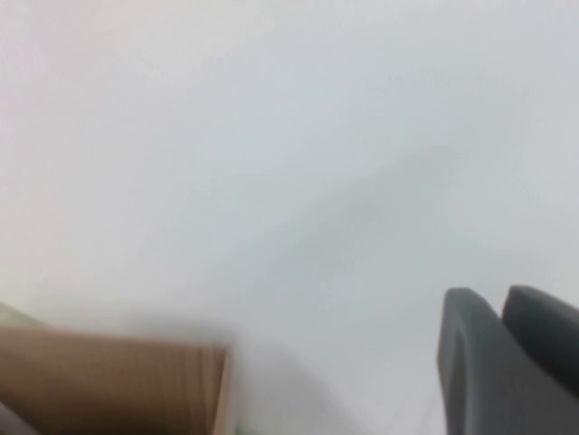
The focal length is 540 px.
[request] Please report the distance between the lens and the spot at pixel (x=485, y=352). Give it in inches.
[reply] That's 3.6 in.
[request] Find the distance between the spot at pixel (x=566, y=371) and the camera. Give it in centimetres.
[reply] 8.1 cm, roughly.
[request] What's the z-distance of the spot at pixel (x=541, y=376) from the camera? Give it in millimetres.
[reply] The depth is 79 mm.
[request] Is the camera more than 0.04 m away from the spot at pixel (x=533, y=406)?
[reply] Yep.
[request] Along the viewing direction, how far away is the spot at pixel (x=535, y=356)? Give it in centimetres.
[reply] Roughly 8.6 cm.
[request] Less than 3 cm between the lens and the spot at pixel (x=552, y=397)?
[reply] Nope.
